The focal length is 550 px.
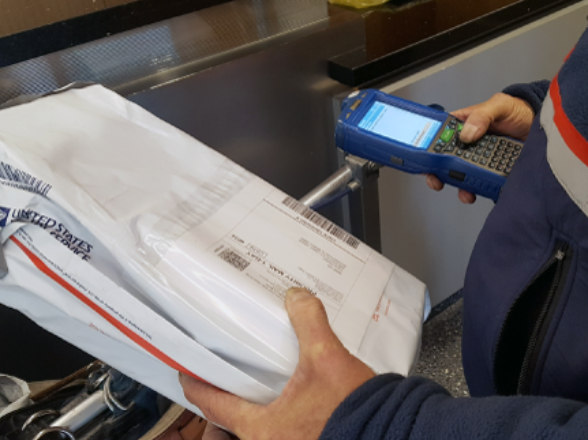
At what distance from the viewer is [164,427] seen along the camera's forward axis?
0.64m

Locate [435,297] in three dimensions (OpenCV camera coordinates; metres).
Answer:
(0.33, 0.18, 1.24)

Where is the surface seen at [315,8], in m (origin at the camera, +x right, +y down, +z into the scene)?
(0.04, -0.33, 0.86)

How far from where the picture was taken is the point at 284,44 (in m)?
0.80

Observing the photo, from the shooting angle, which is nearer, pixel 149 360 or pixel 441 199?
pixel 149 360

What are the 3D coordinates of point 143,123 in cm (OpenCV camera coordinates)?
(-14, -9, 53)

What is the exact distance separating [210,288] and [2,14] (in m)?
0.51

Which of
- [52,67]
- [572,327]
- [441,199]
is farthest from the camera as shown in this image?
[441,199]

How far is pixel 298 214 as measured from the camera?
0.51m

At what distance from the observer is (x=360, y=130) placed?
26.6 inches

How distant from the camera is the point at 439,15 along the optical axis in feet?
3.15

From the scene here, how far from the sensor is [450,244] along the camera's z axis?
46.0 inches

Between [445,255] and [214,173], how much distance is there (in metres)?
0.79

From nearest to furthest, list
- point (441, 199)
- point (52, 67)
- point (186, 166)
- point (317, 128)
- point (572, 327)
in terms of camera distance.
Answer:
point (572, 327) < point (186, 166) < point (52, 67) < point (317, 128) < point (441, 199)

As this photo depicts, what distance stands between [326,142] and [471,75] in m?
0.29

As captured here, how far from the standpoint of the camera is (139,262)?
16.4 inches

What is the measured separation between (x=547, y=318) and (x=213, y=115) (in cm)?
53

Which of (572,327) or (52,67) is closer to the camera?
(572,327)

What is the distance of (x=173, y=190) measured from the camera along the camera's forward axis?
481 millimetres

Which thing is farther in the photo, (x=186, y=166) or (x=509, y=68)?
(x=509, y=68)

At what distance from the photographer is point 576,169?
389 millimetres

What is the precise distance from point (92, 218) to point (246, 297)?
128mm

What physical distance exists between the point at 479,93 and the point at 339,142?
1.35 feet
